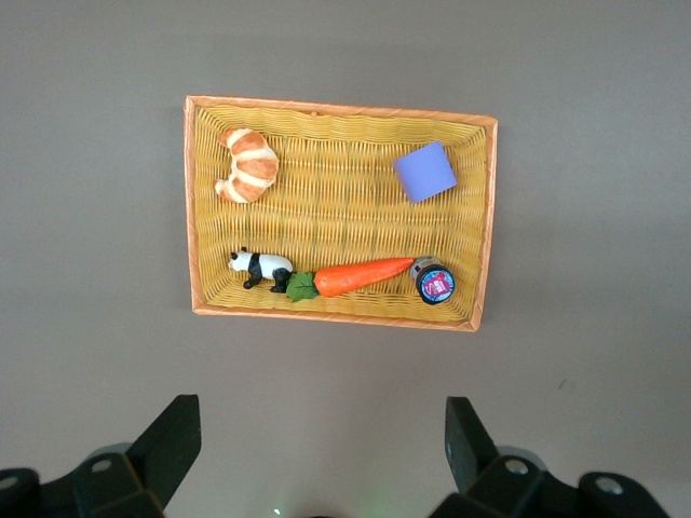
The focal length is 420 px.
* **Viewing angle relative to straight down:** 10 deg
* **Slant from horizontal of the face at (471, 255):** 69 deg
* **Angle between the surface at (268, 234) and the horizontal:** 0 deg
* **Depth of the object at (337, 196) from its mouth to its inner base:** 6.3 cm
